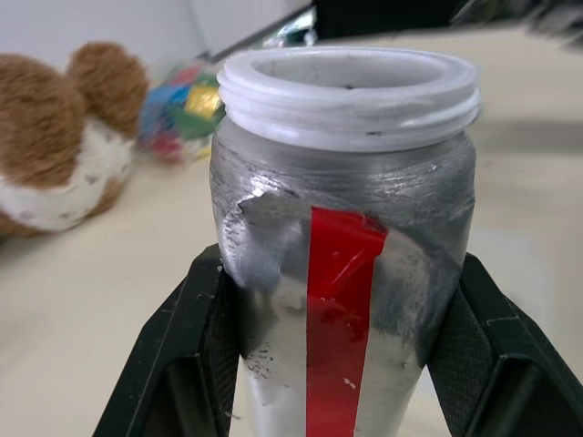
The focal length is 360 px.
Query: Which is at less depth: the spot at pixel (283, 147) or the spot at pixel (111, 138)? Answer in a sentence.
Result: Weighing the spot at pixel (283, 147) against the spot at pixel (111, 138) for camera distance, the nearer is the spot at pixel (283, 147).
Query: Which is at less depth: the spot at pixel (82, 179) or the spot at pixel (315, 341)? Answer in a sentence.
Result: Weighing the spot at pixel (82, 179) against the spot at pixel (315, 341) for camera distance, the nearer is the spot at pixel (315, 341).
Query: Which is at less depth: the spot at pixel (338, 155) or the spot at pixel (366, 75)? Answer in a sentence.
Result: Weighing the spot at pixel (338, 155) against the spot at pixel (366, 75) for camera distance, the nearer is the spot at pixel (338, 155).
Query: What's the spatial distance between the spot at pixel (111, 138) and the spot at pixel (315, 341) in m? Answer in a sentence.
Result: A string stretched from the spot at pixel (111, 138) to the spot at pixel (315, 341) would measure 0.299m.
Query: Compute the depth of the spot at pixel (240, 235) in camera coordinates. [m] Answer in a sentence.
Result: The range from the camera to the spot at pixel (240, 235) is 0.063m.
